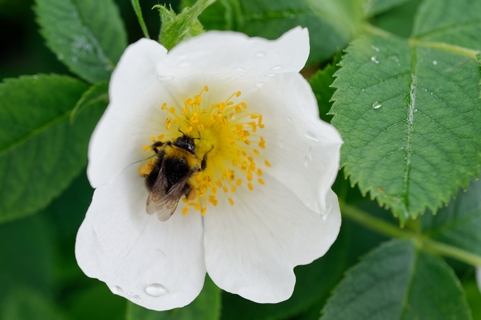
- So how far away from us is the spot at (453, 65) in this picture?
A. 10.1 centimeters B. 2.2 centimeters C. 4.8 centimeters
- A.
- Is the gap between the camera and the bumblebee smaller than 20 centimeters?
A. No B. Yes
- B.
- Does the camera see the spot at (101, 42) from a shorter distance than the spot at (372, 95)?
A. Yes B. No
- B.
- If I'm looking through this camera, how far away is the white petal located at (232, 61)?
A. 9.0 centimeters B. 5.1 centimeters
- A.
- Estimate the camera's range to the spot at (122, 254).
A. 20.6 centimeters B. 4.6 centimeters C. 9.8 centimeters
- C.
